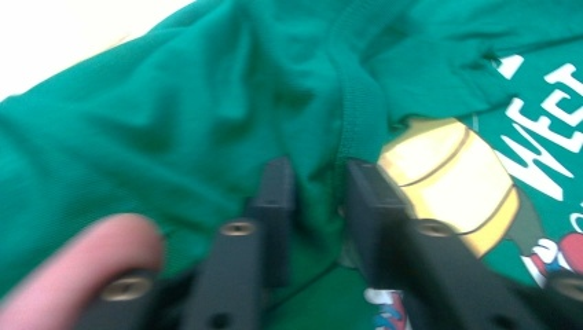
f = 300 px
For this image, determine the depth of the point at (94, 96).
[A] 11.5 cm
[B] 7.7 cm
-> A
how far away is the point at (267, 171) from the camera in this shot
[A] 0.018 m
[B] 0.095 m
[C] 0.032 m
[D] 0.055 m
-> B
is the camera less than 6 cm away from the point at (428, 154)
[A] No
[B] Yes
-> A
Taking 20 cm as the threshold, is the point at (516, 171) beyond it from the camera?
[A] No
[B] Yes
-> A
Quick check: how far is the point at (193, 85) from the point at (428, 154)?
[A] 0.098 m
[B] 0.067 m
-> A
